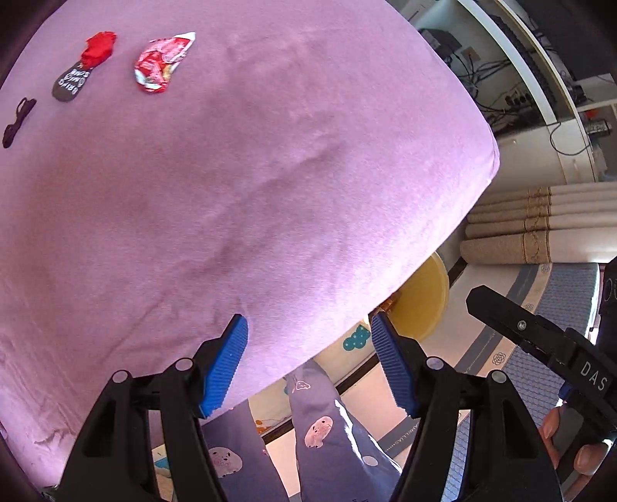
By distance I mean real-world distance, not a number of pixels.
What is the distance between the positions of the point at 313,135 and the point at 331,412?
0.507 m

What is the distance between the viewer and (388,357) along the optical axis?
0.092 m

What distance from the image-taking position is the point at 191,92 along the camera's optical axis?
0.185m

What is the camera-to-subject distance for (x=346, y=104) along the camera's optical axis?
22.2 centimetres

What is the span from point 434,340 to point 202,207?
78.0cm

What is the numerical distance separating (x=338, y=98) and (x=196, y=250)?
0.219 meters

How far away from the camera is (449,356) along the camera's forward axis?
0.569m

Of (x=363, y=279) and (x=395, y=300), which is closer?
(x=363, y=279)

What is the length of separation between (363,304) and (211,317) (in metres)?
0.160

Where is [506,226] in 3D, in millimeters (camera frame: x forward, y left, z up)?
(669, -752, 123)

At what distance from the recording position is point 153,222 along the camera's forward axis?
18.5cm

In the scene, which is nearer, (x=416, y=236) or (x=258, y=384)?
(x=258, y=384)

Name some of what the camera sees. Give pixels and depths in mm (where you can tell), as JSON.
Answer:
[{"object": "pink bed", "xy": [251, 174], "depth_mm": 206}, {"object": "crumpled red-and-white foil wrapper", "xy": [160, 64]}]

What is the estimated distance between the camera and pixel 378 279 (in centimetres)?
25.2

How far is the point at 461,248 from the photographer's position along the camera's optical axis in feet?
2.841

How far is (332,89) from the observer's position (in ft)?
0.717

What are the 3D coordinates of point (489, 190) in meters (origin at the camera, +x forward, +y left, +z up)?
(0.846, -0.849, 0.318)

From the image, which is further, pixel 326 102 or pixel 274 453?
pixel 274 453
